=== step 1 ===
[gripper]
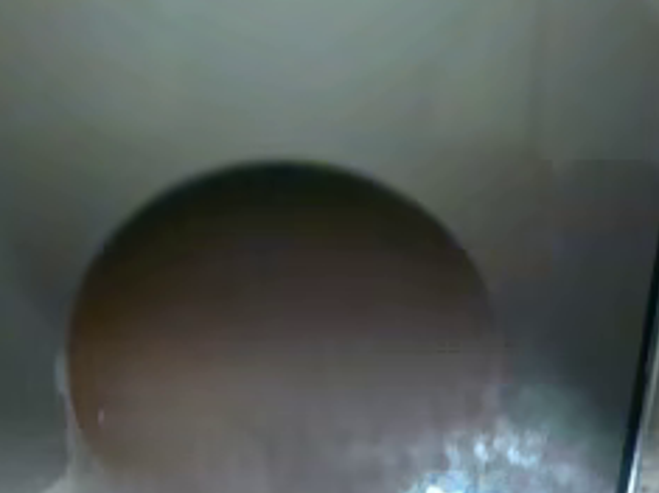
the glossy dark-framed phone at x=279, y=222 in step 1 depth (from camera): 9.8 centimetres
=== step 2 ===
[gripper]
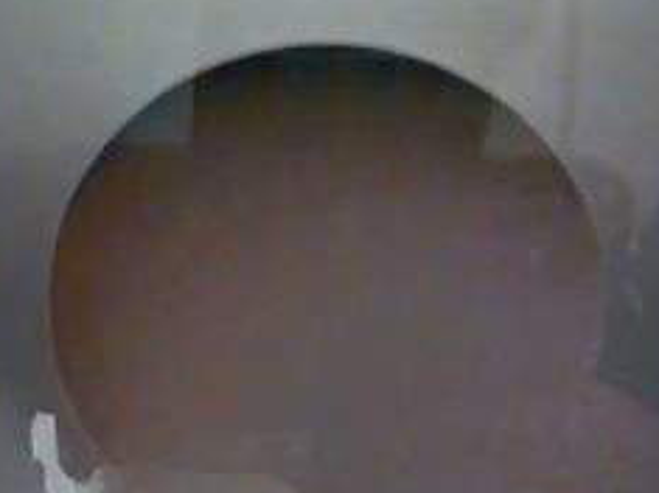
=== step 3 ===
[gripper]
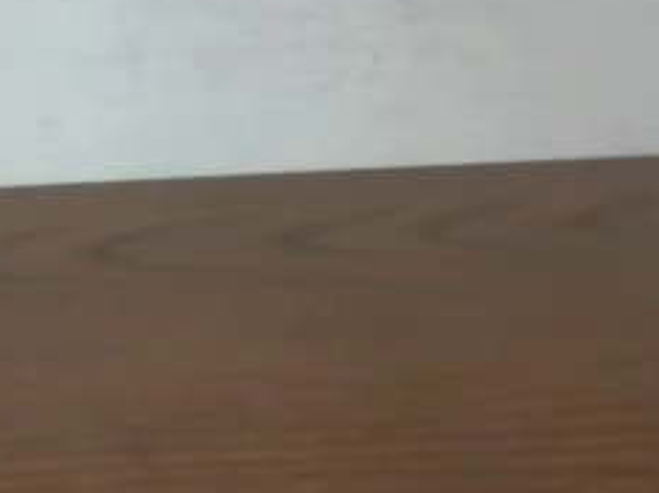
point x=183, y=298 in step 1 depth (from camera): 10.0 centimetres
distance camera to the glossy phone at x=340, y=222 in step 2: 7.9 centimetres
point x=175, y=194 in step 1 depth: 9.6 centimetres
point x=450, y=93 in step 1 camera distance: 9.4 centimetres
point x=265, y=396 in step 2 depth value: 8.3 centimetres
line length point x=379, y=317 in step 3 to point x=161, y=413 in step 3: 13.8 centimetres
